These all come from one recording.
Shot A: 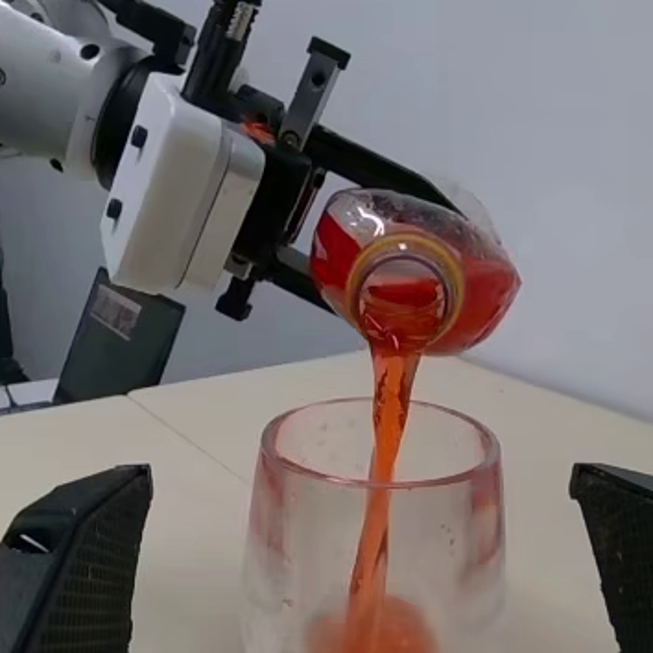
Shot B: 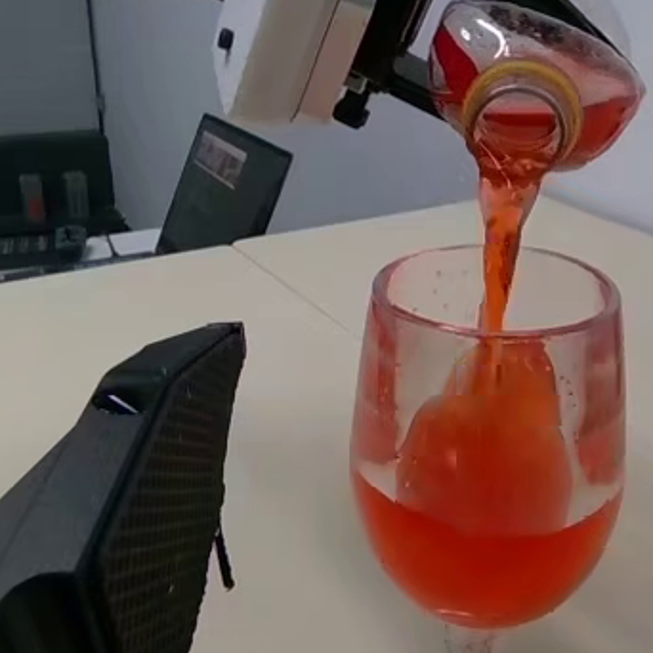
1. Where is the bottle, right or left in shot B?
right
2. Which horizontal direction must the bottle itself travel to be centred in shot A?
left
